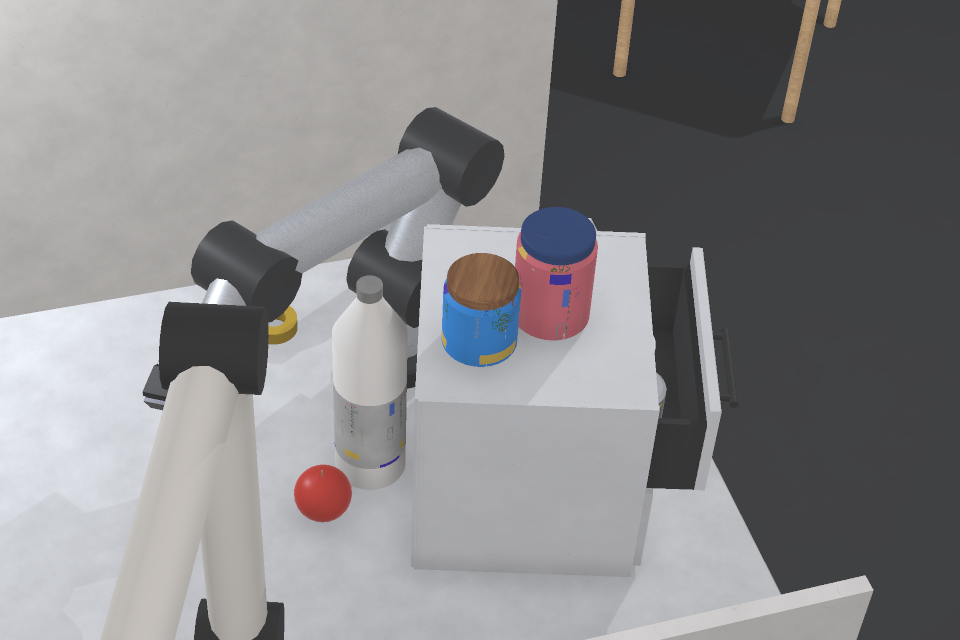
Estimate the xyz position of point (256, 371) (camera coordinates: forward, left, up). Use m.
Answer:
(1.465, 0.191, -0.044)

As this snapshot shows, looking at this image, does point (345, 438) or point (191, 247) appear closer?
point (345, 438)

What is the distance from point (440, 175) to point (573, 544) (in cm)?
47.5

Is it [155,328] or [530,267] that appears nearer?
[530,267]

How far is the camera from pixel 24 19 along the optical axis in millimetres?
2266

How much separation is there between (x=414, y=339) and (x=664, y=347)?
33.2cm

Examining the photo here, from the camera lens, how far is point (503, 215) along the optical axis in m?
2.776

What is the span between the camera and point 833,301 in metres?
3.273

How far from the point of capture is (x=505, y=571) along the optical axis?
203.8 centimetres

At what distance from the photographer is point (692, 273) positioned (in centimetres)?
202.4

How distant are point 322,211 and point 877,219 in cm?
170.3

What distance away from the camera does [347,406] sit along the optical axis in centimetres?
202.2

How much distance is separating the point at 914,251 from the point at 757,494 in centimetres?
73.5

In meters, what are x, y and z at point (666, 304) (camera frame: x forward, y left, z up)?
(2.085, -0.227, 0.019)

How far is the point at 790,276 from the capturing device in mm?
3317

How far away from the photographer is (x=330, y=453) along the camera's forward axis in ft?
7.081
